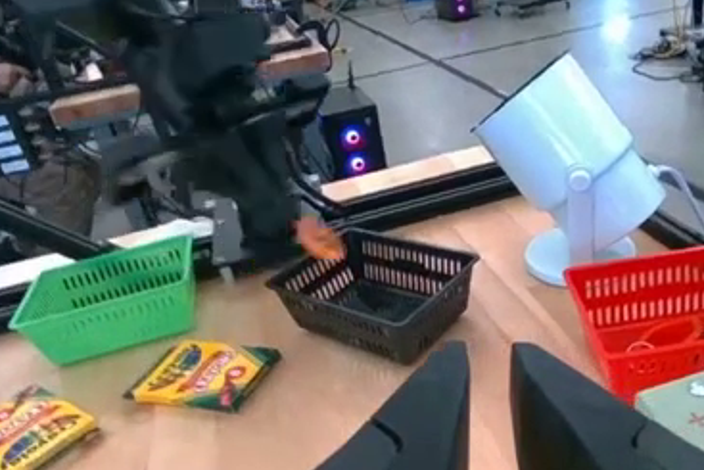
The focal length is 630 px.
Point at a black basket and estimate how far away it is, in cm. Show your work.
Pixel: (382, 298)
Edge pixels: (277, 274), (461, 313)
Span in pixels = sqrt((461 - 277)^2 + (313 - 274)^2) = 188 px
Real span ≈ 16.6 cm
Depth = focal length * real span / span in pixels = 630 * 16.6 / 188 = 55.6 cm
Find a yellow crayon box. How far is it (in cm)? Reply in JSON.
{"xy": [37, 426], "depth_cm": 47.6}
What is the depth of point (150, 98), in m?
0.419
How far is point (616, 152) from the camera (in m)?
0.506
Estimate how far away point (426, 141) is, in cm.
340.8
